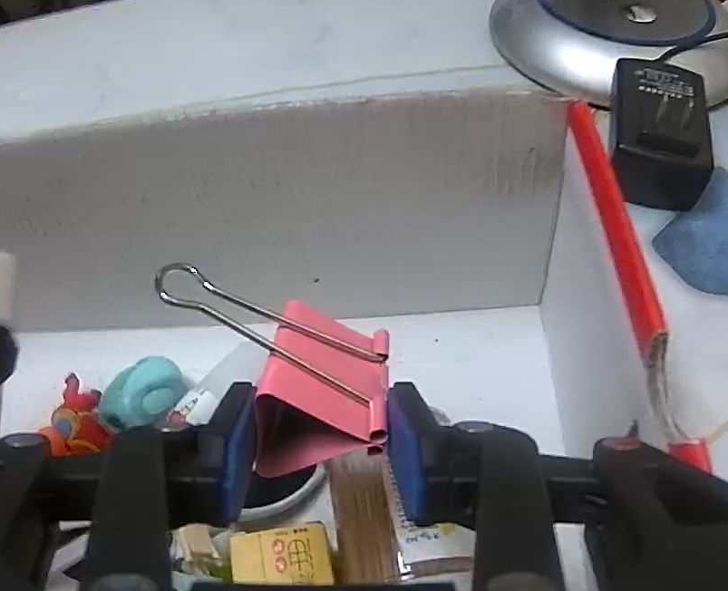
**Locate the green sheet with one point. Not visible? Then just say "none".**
none

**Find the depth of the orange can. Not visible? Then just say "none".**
none

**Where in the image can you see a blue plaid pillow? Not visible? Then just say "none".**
none

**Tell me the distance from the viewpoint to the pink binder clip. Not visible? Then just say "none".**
I'd say 14.0 cm.

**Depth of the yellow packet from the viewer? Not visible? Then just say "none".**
Looks like 19.3 cm.

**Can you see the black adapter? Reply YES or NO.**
YES

